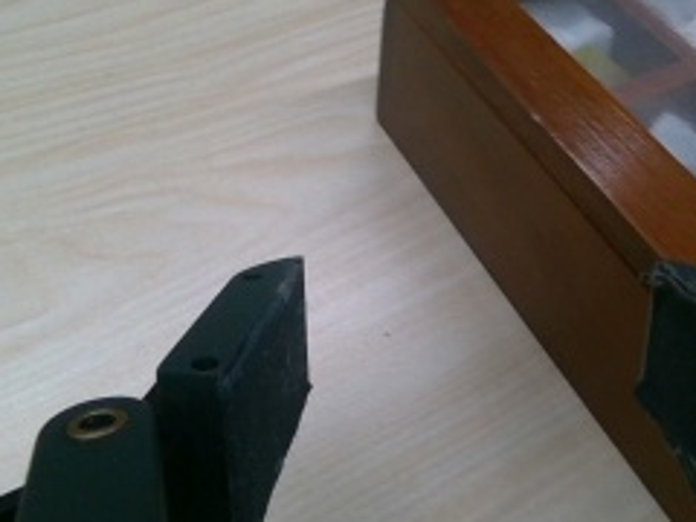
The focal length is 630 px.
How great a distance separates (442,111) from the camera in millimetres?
179

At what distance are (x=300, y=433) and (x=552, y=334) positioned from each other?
7.2cm

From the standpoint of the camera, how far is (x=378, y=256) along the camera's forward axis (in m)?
0.191

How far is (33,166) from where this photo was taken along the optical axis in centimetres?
20.8

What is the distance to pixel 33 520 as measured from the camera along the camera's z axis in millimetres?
55

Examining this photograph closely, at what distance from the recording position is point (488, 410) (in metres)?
0.164

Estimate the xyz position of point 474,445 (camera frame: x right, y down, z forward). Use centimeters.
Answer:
(3.3, 4.7, 15.8)

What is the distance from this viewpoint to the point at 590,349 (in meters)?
0.153

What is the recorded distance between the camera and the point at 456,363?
0.562 feet

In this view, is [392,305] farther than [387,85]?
No

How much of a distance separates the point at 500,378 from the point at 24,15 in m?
0.218

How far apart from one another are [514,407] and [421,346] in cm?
3.0

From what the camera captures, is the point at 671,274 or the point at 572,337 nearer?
the point at 671,274

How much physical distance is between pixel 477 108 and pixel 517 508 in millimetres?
102

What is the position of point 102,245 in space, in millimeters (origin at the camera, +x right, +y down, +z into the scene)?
(-70, -4, 192)

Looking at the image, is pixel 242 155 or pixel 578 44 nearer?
pixel 578 44

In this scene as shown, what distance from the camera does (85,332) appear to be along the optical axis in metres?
0.176
